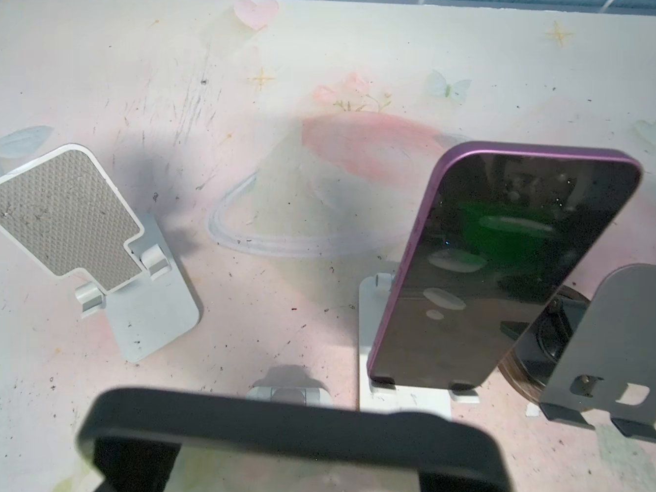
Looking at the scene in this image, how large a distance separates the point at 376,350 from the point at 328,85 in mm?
265

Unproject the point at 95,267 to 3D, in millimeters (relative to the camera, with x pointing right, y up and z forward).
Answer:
(-159, -14, 204)

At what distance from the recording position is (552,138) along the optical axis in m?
0.36

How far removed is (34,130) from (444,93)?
1.378 feet

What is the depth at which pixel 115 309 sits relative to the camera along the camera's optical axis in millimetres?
244

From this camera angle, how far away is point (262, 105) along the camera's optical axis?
0.34m

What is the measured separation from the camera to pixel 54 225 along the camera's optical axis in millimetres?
177

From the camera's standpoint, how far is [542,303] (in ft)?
0.55

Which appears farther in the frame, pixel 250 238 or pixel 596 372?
pixel 250 238

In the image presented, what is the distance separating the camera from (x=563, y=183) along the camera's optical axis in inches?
5.13

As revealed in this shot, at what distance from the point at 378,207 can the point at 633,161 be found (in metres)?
0.19

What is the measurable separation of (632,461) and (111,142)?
1.612 feet

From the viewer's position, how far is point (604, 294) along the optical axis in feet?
0.67

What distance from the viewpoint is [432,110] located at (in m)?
0.35

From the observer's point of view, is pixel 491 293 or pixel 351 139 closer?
pixel 491 293

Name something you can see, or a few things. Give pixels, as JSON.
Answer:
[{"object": "black phone", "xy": [291, 425]}]

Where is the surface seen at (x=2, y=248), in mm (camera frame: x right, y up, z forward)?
(-291, -2, 257)

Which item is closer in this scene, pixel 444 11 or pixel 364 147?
pixel 364 147
